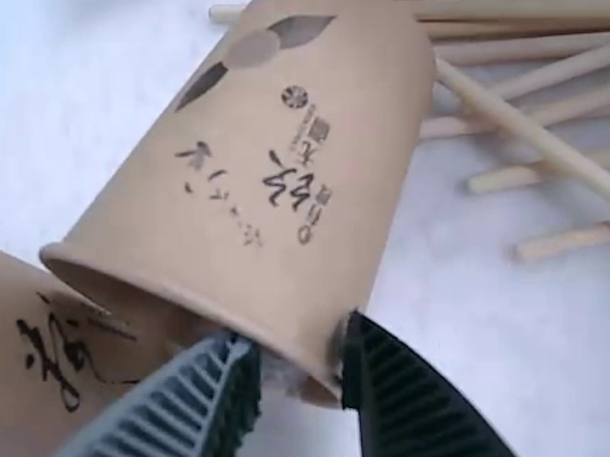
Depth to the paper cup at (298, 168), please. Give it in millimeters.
125
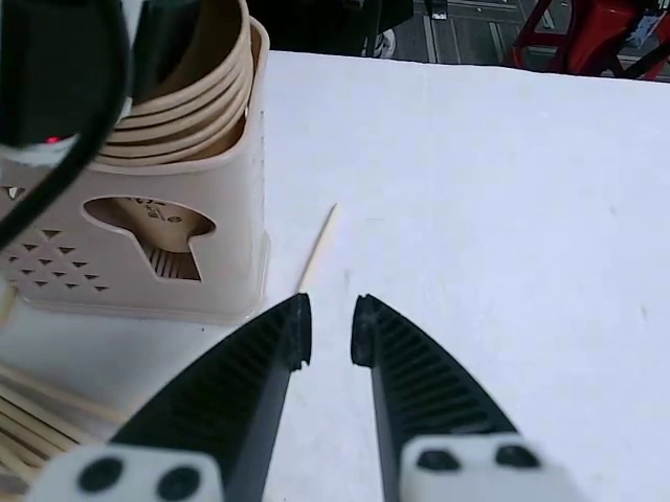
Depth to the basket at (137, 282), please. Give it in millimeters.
243
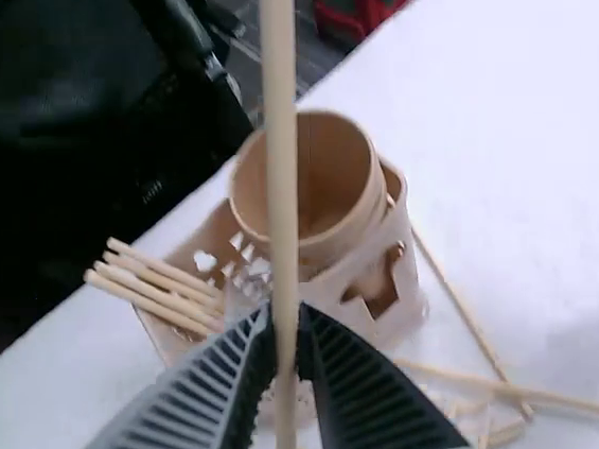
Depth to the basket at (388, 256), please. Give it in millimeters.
265
